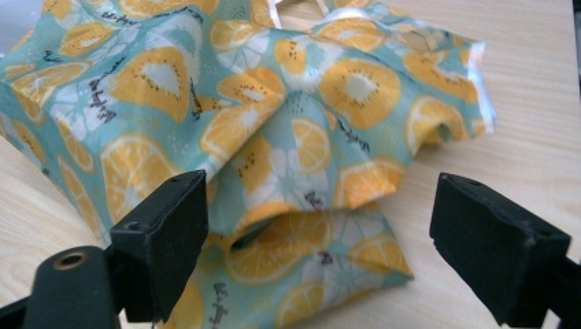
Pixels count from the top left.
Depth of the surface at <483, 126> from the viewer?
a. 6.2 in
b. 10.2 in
a
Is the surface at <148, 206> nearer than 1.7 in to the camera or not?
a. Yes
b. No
b
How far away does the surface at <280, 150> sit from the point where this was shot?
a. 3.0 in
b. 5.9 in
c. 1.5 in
b
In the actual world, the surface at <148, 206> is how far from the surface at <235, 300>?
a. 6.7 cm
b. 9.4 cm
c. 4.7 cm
b
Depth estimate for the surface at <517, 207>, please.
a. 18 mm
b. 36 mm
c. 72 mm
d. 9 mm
c
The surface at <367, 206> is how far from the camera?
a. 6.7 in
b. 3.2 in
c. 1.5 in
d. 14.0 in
a
